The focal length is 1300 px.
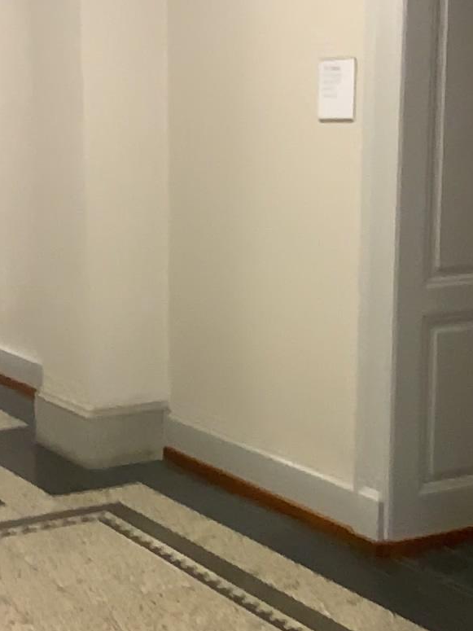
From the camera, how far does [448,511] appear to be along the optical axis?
4.70 meters

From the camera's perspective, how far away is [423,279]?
14.8ft

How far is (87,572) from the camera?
14.3ft

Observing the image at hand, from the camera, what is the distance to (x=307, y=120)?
480 centimetres

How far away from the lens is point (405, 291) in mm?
4485

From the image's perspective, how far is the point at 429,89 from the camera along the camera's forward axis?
4456mm
